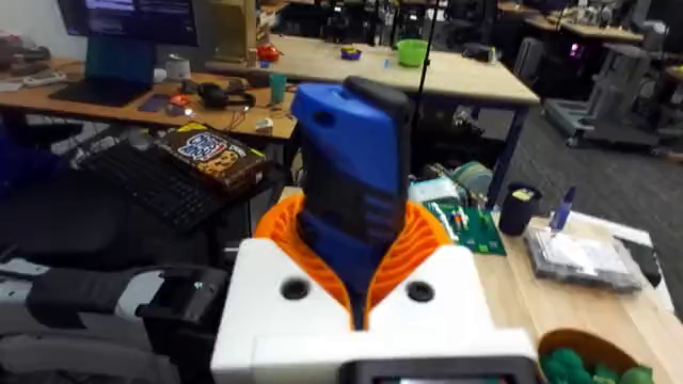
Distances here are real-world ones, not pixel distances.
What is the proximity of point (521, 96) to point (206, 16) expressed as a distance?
177.5cm

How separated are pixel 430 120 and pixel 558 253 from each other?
75.91 inches

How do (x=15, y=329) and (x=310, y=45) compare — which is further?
(x=310, y=45)

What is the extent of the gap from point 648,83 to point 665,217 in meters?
1.852

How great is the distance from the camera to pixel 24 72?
171.6 cm

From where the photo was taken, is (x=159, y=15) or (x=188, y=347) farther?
(x=159, y=15)

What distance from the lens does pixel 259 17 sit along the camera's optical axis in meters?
2.566

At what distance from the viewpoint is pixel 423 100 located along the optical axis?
2.181 metres

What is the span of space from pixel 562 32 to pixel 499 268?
458.4cm

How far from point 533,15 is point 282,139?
445.6 centimetres

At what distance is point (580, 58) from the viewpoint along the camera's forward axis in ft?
14.239

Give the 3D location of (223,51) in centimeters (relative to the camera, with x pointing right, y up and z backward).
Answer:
(-69.6, 76.5, -221.4)

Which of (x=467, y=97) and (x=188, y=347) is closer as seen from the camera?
(x=188, y=347)

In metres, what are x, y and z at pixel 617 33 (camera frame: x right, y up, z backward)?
(2.645, 1.493, -3.799)

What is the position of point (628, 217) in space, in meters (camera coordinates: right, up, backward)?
(1.874, -0.206, -2.591)

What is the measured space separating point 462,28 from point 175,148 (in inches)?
189.20

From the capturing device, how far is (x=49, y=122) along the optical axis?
1.932m

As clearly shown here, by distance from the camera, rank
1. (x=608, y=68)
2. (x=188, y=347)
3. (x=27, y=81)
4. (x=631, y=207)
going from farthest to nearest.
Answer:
(x=608, y=68) → (x=631, y=207) → (x=27, y=81) → (x=188, y=347)

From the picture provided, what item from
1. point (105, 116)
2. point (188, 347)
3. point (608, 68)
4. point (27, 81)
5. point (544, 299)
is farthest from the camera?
point (608, 68)

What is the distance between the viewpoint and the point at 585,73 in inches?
173.96

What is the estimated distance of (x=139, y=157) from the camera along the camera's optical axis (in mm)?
1010

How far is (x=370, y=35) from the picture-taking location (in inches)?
130.09

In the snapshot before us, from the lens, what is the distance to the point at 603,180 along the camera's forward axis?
9.891ft
